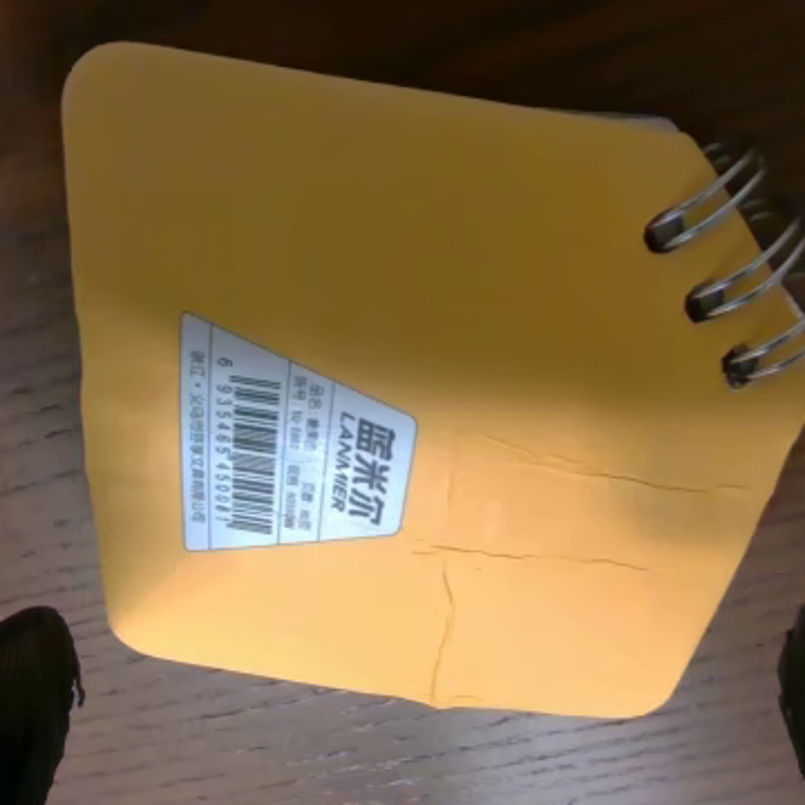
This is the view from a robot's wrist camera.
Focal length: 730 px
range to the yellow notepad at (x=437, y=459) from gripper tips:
3.1cm
